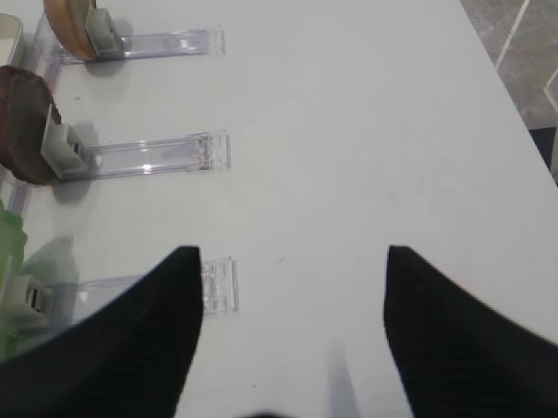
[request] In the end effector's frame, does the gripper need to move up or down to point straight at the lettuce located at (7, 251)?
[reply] down
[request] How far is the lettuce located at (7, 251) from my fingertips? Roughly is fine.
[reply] ~25cm
